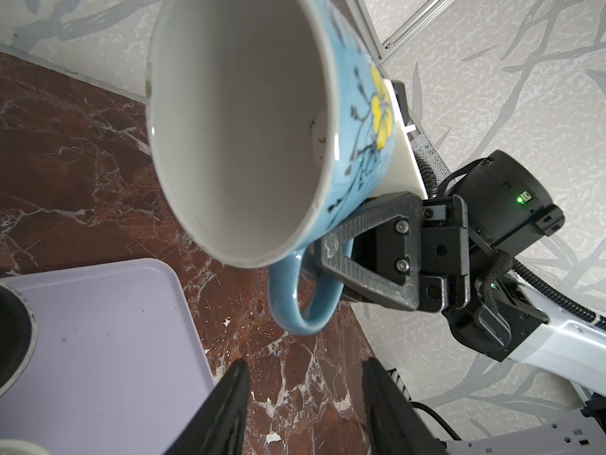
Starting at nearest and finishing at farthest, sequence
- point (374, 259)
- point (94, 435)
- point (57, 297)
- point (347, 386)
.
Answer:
point (374, 259) < point (94, 435) < point (57, 297) < point (347, 386)

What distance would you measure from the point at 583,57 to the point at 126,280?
907 mm

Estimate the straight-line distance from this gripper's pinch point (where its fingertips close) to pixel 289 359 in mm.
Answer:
385

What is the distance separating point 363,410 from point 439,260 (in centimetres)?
50.2

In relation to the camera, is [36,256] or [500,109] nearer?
[36,256]

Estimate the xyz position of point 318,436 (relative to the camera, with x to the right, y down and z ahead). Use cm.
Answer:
(2.5, 31.3, 41.0)

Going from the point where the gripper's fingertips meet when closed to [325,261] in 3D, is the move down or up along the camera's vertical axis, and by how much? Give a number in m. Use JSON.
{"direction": "up", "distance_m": 0.037}

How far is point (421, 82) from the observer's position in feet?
2.206

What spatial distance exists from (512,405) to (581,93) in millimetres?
666

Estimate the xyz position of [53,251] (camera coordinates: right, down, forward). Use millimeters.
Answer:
(-256, 23, 264)

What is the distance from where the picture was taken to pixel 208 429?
0.205 ft

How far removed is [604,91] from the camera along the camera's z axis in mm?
508

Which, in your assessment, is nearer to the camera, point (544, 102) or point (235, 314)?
point (235, 314)

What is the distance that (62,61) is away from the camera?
15.40 inches

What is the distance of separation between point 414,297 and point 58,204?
37.1 cm

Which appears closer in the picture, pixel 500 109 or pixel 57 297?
pixel 57 297

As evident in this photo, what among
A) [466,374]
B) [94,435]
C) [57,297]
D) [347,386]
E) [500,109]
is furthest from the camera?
[466,374]

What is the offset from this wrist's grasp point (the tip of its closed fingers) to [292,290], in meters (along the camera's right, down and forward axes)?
(-0.004, -0.028, 0.003)

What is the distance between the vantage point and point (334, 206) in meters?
0.071

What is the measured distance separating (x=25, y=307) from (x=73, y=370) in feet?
0.363

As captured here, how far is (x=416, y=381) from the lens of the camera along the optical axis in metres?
0.704

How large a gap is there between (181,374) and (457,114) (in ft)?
2.493

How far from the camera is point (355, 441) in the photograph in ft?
1.538

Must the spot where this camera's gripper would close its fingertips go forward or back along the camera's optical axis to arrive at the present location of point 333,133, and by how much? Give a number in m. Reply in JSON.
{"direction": "back", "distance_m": 0.038}

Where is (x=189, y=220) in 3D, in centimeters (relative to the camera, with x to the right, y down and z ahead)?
(-4.2, -0.2, 9.4)

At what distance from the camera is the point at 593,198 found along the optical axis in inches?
20.48

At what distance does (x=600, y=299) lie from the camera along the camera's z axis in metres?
0.520
